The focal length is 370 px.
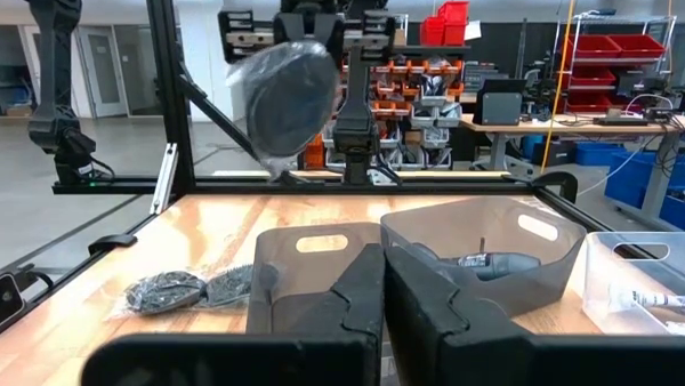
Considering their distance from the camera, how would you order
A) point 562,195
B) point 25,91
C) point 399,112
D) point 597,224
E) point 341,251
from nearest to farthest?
point 341,251, point 597,224, point 562,195, point 399,112, point 25,91

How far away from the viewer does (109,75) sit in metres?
4.530

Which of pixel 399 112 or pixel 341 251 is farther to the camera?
pixel 399 112

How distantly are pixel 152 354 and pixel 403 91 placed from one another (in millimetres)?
2377

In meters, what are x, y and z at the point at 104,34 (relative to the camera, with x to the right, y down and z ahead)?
(-2.853, -1.894, 4.421)

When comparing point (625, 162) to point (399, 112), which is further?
point (625, 162)

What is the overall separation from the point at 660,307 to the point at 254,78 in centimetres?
45.0

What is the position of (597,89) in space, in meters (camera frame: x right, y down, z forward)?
(2.333, -0.944, 3.363)

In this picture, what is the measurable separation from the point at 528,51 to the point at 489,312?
14.321ft

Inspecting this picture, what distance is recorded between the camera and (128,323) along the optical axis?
0.370 meters

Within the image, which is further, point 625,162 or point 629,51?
point 629,51

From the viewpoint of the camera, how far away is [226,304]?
389mm

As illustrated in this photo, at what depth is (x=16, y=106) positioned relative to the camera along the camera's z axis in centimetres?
460.3

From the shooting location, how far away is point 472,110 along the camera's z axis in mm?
2391

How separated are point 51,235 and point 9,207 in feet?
3.061

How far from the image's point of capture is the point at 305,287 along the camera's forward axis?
418mm

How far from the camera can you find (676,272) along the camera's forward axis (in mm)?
394

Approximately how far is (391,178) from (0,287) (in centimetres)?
62.2

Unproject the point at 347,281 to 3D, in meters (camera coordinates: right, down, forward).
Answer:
(0.001, 0.019, 0.078)

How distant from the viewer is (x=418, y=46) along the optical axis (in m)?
2.207

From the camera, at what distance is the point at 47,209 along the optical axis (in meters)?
3.108

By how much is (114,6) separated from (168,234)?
4960 millimetres

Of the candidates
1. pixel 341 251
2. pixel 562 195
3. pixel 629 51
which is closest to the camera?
pixel 341 251
